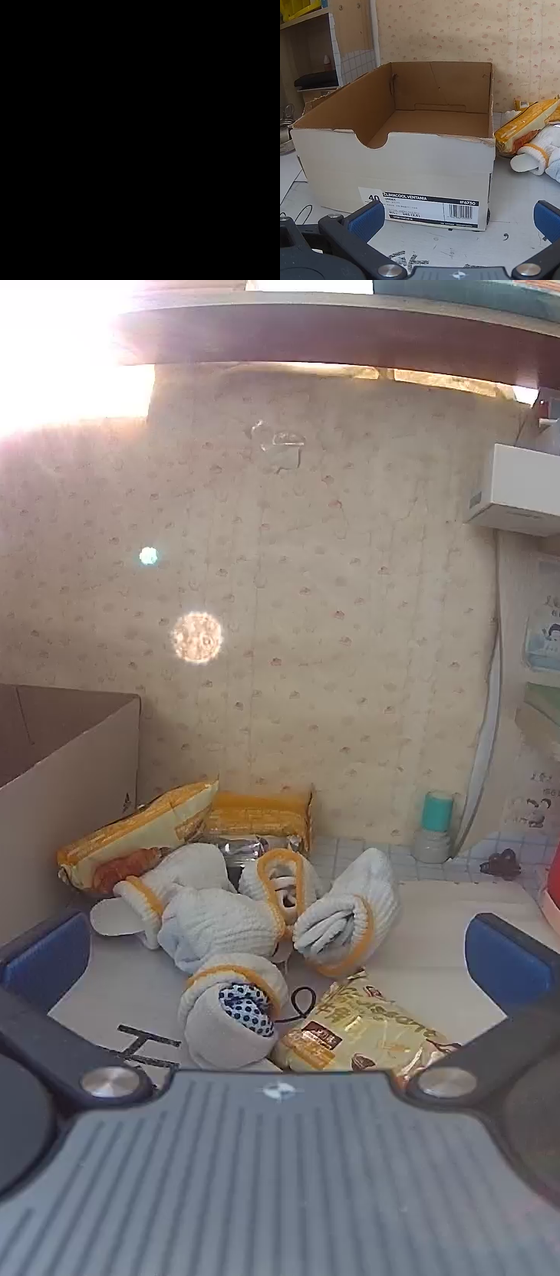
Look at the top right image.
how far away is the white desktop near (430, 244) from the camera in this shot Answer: around 9.2 in
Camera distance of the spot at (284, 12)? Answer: around 16.2 in
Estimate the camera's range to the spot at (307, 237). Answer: around 3.5 in
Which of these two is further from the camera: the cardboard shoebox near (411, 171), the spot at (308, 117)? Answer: the spot at (308, 117)
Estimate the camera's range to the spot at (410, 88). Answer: around 20.0 in
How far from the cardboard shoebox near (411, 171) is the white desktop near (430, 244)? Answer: around 3.4 in
